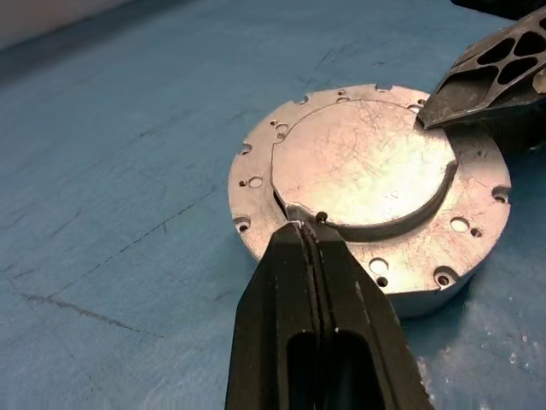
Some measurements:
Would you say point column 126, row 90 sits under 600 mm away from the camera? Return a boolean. True
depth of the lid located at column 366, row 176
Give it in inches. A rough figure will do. 4 in
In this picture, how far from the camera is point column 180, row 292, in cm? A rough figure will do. 14 cm
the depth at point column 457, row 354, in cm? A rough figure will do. 11 cm
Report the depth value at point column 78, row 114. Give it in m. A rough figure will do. 0.28 m
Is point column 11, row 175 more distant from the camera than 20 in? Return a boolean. False
